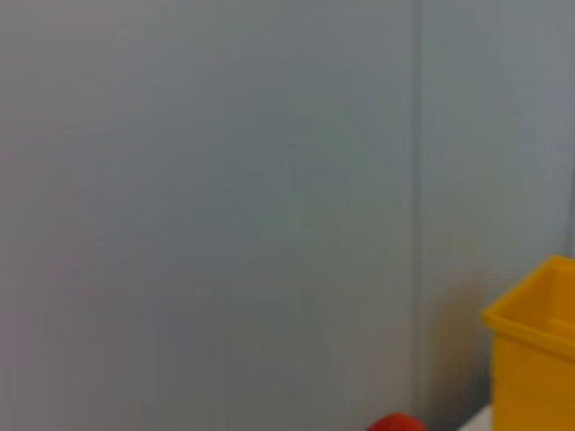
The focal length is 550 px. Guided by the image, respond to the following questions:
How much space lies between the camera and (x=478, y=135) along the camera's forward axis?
478 mm

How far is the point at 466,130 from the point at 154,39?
30.2 centimetres

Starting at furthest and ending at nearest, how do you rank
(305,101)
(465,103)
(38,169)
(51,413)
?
(465,103), (305,101), (51,413), (38,169)

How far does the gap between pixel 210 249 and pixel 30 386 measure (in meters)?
0.105

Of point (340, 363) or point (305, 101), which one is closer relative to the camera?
point (305, 101)

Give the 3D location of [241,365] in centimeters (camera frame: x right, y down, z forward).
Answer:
(-2.4, 8.7, 32.4)

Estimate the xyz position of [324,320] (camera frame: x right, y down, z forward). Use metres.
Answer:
(0.030, 0.070, 0.372)

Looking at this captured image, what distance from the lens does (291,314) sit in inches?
13.64

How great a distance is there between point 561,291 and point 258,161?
1.129 feet

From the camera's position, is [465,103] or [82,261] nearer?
[82,261]

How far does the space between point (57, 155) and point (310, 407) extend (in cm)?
24.6

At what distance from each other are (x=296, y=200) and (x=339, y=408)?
170 millimetres

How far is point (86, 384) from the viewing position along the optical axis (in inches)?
10.09

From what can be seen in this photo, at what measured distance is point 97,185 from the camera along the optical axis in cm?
24.1

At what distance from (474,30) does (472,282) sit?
225mm

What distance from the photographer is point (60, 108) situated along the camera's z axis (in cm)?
22.3

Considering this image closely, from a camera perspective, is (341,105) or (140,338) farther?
(341,105)

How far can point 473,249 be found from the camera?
509mm

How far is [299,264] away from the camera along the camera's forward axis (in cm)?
34.3

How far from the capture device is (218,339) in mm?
308

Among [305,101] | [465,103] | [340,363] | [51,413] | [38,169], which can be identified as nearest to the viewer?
[38,169]

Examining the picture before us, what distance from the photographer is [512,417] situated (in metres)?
0.432

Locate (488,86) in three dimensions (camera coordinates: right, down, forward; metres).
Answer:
(0.179, -0.113, 0.477)
